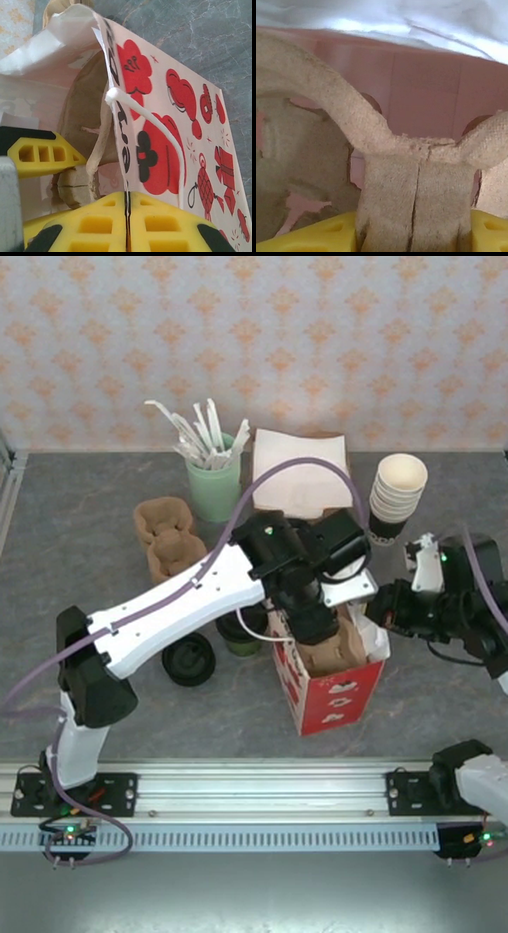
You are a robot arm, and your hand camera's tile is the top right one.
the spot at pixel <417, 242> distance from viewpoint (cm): 7
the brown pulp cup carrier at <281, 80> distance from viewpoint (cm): 7
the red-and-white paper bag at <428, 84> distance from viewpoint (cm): 20
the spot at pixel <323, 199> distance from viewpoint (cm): 12
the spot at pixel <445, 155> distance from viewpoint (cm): 6
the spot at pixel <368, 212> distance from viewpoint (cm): 7
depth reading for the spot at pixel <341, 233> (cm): 8
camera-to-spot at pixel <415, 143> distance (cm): 7
